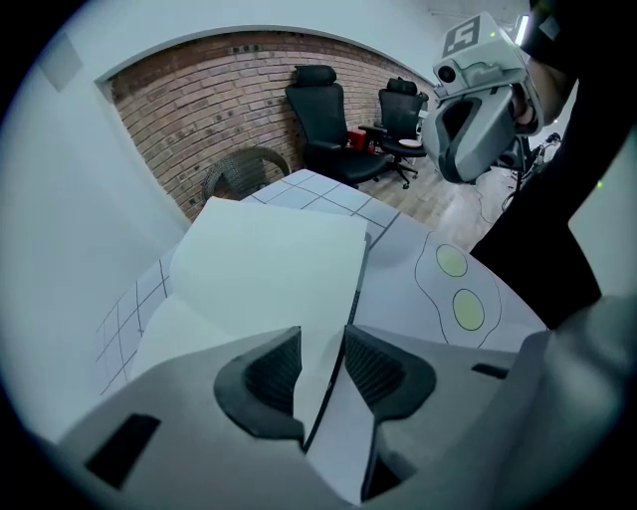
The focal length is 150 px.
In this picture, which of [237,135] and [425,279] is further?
[237,135]

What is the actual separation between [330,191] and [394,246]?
14.5 cm

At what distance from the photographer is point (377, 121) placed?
153.1cm

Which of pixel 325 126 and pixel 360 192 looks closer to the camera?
pixel 360 192

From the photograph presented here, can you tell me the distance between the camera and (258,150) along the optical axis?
2.768ft

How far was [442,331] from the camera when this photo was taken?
0.112m

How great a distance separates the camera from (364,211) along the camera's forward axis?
0.702 ft

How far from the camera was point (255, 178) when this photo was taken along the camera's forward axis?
945 millimetres

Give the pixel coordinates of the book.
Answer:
(270, 264)

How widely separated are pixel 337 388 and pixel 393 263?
0.136 metres

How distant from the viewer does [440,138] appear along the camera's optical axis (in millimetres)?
78

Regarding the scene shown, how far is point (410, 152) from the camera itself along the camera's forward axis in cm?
118.8

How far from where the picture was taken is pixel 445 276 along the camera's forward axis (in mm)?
144

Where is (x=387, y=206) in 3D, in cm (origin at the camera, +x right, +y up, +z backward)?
(10.6, 7.4, -21.9)

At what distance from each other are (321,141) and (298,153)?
1.459 ft

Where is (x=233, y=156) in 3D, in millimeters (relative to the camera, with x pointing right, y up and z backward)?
(-570, 637, -806)

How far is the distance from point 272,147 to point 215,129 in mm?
447
